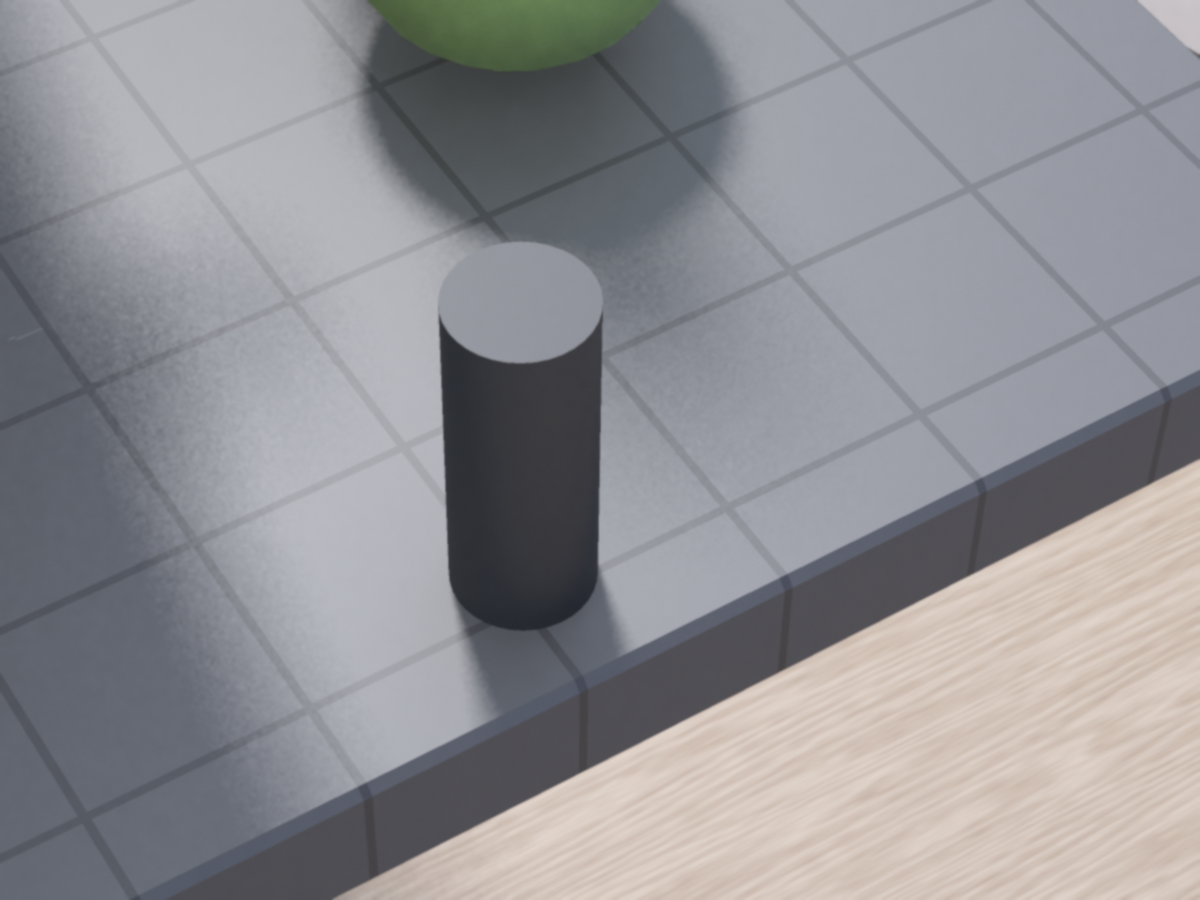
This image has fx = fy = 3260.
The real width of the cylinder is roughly 1.1 inches.
